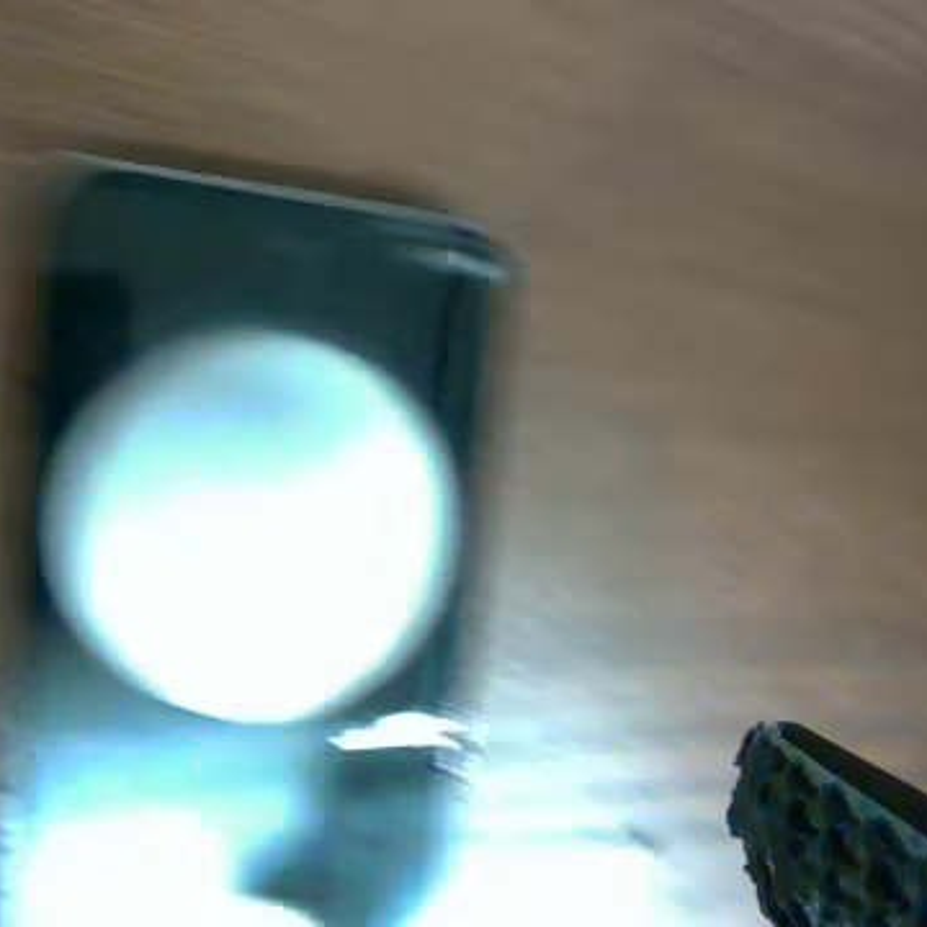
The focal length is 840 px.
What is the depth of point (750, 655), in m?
0.172
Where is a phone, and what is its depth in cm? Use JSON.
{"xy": [263, 253], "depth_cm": 11.6}
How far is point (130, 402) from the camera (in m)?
0.111
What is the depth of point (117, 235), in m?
0.110
